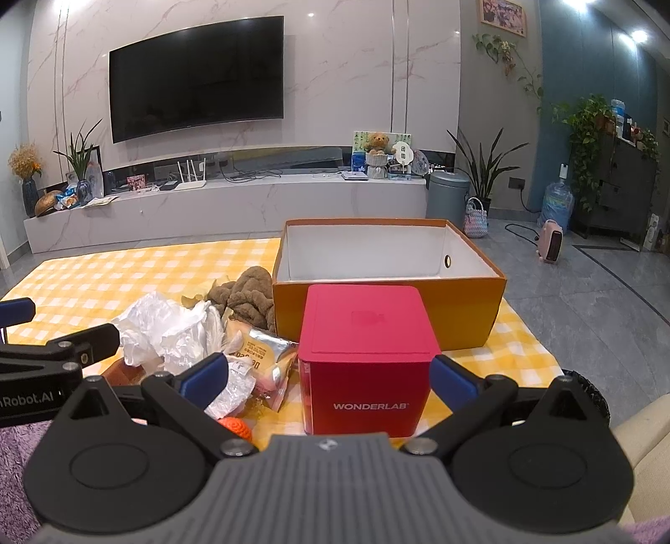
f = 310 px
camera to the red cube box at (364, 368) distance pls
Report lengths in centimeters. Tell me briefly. Close to 23 cm.
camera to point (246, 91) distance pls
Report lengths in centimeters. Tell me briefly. Close to 155 cm.
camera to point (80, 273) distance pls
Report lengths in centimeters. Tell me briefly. Close to 58 cm.
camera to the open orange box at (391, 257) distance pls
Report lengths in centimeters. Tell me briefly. Close to 55 cm.
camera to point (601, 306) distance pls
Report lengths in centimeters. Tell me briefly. Close to 115 cm.
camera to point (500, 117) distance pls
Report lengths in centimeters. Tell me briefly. Close to 178 cm.
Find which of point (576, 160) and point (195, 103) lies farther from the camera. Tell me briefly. point (576, 160)
